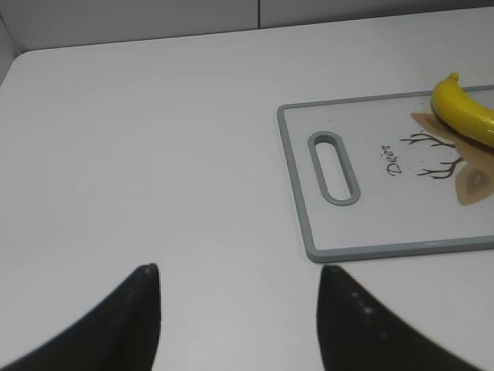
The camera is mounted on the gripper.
Distance from the claw tips to the glossy yellow plastic banana at (465, 115) is estimated at 42.6 cm.
Measured at the fingertips, my distance to the grey-rimmed white cutting board at (421, 182) is 36.6 cm.
